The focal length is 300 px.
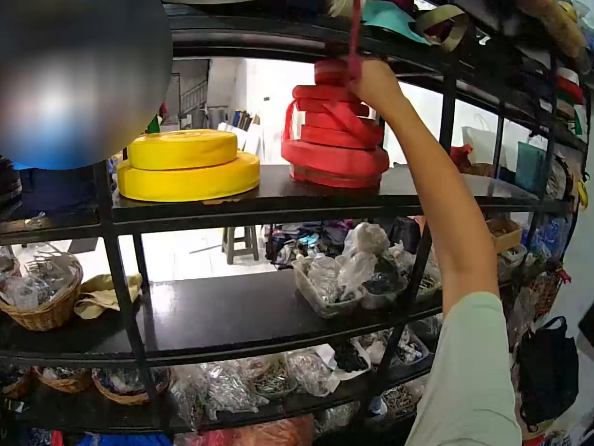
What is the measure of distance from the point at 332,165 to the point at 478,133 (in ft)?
4.314

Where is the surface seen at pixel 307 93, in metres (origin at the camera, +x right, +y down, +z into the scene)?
(0.024, -0.233, 0.506)

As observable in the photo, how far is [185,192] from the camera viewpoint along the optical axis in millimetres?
382

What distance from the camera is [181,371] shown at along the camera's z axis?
0.590m

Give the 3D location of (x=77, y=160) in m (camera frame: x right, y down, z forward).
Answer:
(-0.289, -0.091, 0.317)

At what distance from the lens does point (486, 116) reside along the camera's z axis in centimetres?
146.6

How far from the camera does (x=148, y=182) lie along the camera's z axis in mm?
378

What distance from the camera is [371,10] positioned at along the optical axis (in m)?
0.386

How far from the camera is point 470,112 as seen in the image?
4.692 feet

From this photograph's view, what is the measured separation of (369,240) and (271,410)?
0.488 meters

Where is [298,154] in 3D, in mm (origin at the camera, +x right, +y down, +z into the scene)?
(4, -115, 497)

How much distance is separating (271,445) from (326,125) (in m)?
0.769

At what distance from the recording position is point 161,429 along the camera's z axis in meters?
0.548

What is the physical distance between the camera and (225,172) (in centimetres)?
40.2

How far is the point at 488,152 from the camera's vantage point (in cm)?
133.0

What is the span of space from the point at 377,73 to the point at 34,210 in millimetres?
537
